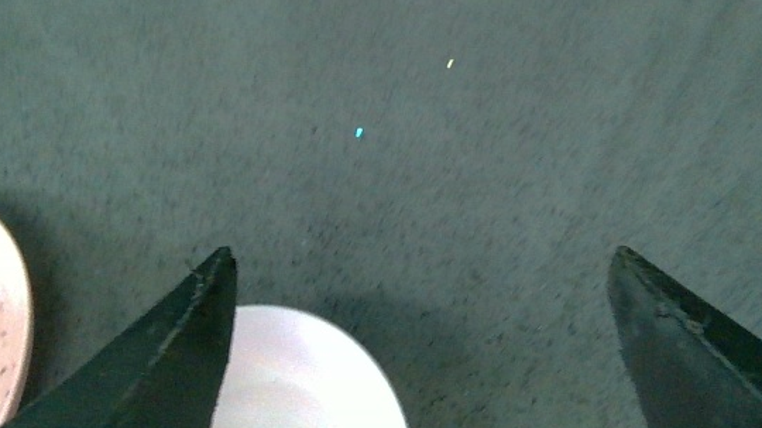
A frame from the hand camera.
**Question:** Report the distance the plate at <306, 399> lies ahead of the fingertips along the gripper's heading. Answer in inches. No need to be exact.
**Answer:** 3

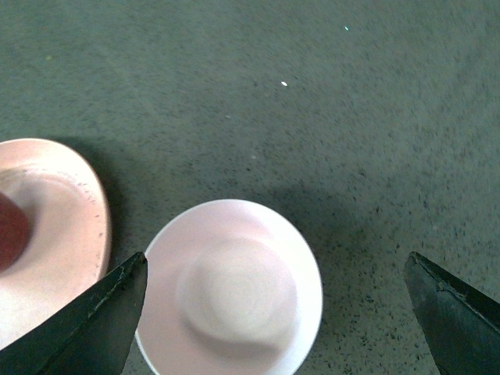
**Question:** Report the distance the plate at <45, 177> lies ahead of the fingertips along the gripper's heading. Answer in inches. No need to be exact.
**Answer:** 7

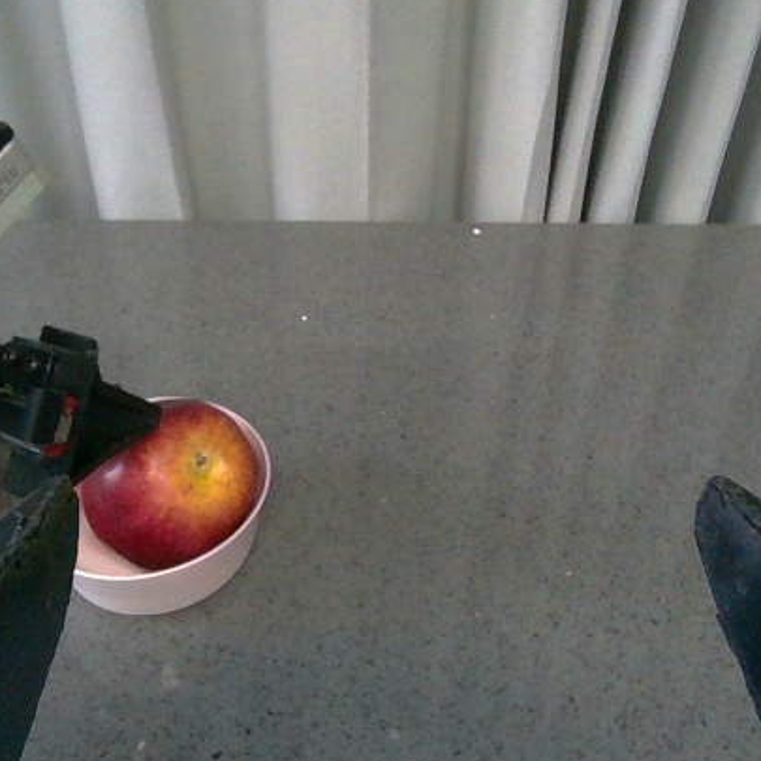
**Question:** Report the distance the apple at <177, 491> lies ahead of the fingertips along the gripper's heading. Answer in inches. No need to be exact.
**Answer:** 7

